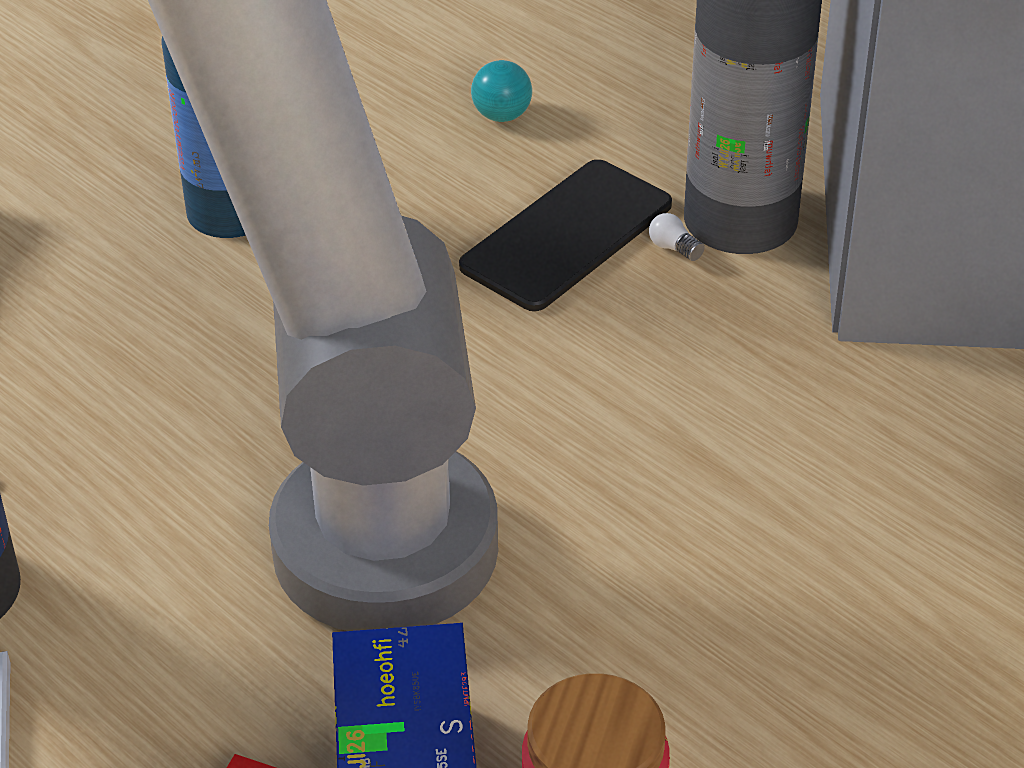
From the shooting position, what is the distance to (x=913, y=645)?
45.94 inches

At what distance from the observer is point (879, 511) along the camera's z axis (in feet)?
4.064

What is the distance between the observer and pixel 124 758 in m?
1.117

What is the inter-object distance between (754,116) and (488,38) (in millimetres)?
319

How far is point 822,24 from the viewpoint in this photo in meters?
1.594

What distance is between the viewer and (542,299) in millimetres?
1362

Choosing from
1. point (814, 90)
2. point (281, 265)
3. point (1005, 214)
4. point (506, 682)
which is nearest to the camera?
point (281, 265)

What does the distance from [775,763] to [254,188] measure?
402 millimetres

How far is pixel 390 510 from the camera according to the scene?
1.142m

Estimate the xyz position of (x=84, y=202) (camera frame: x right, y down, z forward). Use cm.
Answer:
(-28.8, -12.2, 144.9)

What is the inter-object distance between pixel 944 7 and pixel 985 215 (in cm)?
15.0

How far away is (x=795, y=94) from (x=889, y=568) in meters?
0.308

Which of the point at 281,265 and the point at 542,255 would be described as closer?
the point at 281,265

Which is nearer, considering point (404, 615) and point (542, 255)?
point (404, 615)

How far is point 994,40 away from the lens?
1.182 m

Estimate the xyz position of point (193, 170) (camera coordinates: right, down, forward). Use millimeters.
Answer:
(-206, -138, 1388)

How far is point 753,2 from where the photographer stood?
1.275 m
